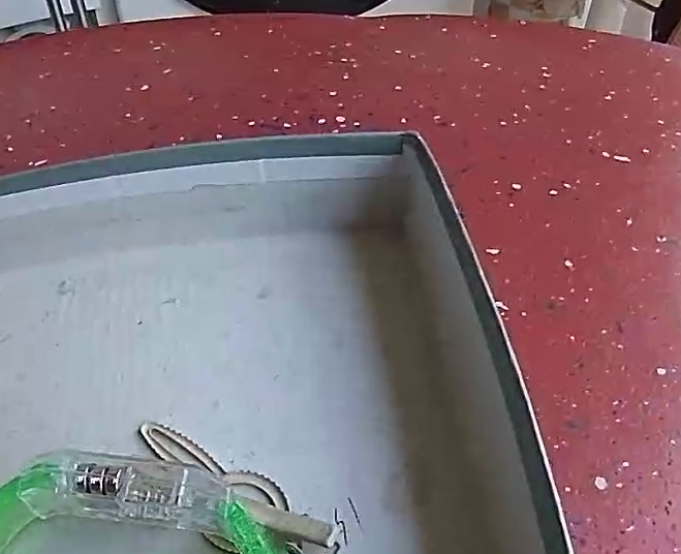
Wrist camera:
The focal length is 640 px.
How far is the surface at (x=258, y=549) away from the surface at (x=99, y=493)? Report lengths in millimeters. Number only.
38

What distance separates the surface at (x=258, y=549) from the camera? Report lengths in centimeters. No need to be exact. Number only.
11

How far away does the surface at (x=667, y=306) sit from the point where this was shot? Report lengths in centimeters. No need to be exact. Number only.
19

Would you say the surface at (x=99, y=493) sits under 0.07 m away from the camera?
nope

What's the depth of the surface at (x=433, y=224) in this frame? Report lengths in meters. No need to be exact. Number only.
0.17

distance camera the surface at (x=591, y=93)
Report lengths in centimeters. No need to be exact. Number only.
28

